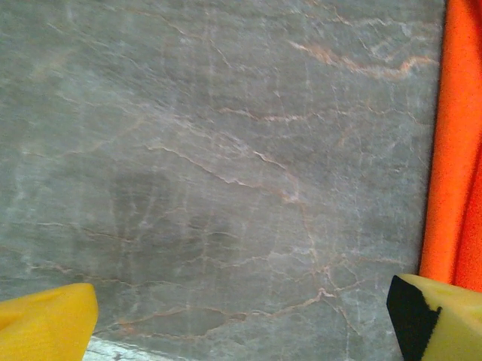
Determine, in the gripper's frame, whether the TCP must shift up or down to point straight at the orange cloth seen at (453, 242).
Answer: Down
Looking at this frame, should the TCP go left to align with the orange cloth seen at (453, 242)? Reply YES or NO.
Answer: NO
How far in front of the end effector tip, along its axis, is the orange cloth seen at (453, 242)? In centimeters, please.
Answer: Around 11.2 centimeters
